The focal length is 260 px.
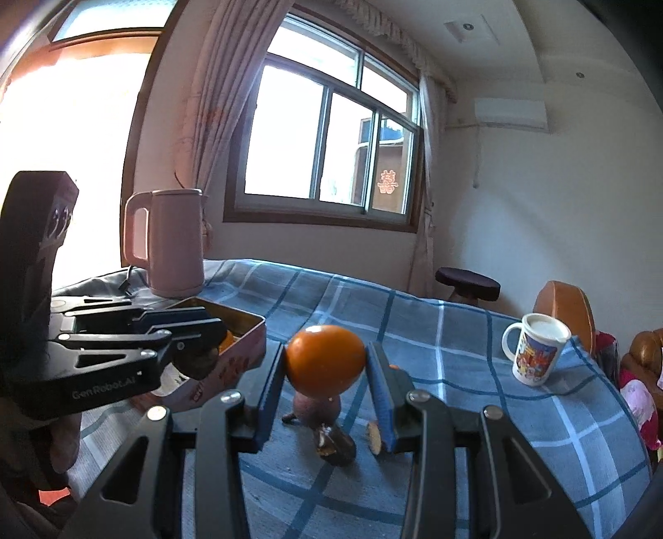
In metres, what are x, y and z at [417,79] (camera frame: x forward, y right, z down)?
(1.745, 0.913, -1.986)

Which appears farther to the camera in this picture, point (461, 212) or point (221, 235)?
point (461, 212)

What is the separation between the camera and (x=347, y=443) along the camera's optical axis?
0.18 meters

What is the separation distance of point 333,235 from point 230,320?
1443mm

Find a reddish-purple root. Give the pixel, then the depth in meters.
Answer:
[317, 409], 0.207 meters

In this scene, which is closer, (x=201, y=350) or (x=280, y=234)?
(x=201, y=350)

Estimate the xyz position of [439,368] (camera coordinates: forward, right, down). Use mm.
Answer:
(335, 173, 126)

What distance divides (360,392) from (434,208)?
8.536ft

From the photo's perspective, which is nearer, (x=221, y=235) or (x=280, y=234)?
(x=221, y=235)

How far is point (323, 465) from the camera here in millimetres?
181

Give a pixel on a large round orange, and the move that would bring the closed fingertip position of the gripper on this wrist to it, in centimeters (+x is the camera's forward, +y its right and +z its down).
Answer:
(326, 360), offset (-2.7, 0.0, -0.5)

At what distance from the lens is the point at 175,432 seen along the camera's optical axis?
0.197ft

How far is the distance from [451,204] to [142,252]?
8.823 ft

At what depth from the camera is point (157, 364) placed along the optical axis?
0.10m

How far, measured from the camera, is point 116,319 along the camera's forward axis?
127 mm

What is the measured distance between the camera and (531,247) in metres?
1.74

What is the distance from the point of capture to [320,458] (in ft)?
0.61

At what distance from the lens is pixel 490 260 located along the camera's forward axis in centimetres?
209.9

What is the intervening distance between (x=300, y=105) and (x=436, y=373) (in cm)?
167.3
